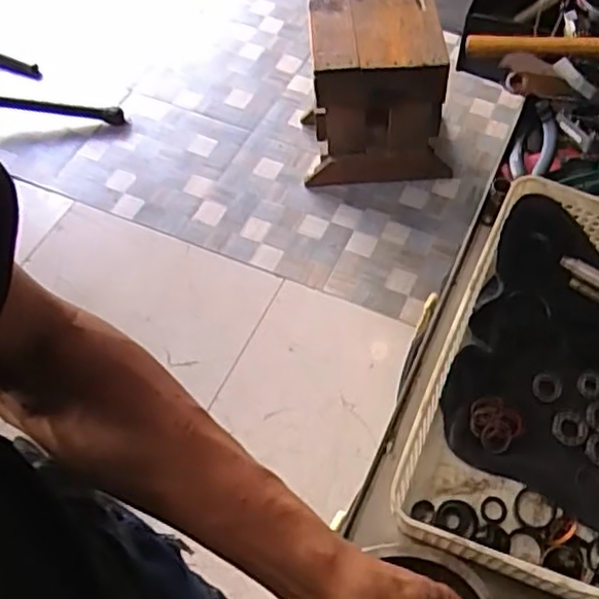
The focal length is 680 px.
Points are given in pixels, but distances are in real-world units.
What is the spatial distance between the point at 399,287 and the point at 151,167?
0.741 meters

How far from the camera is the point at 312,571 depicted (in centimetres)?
41.1

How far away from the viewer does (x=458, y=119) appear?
5.970ft

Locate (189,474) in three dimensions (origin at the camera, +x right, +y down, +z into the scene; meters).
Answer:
(-0.064, 0.105, 0.428)

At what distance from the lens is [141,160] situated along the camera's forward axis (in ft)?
6.132

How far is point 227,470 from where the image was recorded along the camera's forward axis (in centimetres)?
43.4

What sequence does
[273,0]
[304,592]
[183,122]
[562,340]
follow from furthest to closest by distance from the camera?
[273,0], [183,122], [562,340], [304,592]

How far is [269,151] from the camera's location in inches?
73.31

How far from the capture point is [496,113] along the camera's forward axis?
190.9cm

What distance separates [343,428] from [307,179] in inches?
26.25

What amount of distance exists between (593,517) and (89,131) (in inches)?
68.47

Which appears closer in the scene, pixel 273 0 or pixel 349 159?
pixel 349 159

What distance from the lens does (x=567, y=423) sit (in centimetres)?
56.0

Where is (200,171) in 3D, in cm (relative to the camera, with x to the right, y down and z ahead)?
(-25.7, -34.4, 185.0)

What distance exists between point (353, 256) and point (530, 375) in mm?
1106

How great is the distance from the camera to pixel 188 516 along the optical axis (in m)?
0.432

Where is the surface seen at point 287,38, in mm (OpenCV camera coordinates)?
(-32, -813, 2102)

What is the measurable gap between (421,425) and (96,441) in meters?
0.223

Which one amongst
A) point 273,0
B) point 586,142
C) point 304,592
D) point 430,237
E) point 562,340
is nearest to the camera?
point 304,592

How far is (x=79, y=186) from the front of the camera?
72.33 inches

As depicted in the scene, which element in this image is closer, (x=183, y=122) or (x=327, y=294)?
(x=327, y=294)

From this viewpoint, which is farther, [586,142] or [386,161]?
[386,161]

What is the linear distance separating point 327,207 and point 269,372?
45.5cm
